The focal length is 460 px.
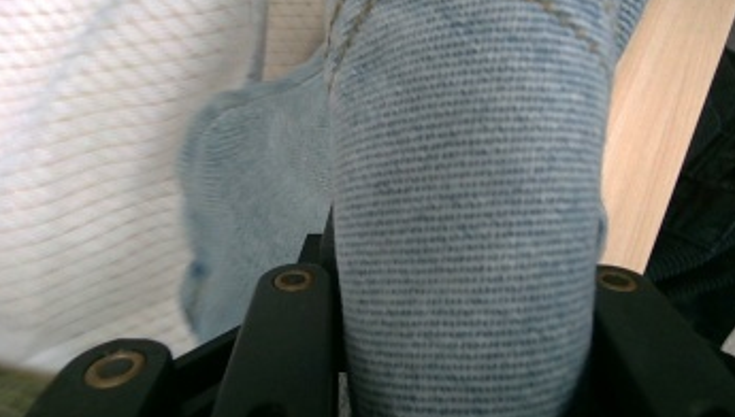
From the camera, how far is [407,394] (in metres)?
0.066

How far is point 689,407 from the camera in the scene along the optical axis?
1.99 inches

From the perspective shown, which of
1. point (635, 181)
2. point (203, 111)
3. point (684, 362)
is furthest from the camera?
point (635, 181)

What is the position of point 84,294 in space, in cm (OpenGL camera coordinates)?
(-11.5, -3.5, -19.5)

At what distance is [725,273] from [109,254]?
31.4cm

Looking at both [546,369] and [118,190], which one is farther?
[118,190]

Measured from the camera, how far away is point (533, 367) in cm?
6.2

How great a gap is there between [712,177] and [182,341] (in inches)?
11.69

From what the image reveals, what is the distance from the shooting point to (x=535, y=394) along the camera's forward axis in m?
0.062

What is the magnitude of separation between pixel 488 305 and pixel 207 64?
17.2 cm

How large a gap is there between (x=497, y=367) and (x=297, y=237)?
124 millimetres

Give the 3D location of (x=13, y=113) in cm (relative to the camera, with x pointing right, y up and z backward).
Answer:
(-14.0, 3.8, -19.2)

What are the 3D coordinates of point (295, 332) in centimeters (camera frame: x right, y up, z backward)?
(-1.1, -1.8, -6.9)

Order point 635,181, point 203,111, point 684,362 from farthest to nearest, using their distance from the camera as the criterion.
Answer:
point 635,181
point 203,111
point 684,362

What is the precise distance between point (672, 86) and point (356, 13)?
0.225 metres

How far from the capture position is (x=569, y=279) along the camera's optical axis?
6.4 centimetres

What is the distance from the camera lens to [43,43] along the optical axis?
0.630 ft

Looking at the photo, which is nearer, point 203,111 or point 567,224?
point 567,224

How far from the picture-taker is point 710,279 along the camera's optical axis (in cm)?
25.2

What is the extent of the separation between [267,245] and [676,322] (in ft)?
0.473

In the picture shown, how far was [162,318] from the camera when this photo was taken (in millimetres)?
201

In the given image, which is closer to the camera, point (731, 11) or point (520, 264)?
point (520, 264)

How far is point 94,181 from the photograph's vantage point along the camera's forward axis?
19.3cm
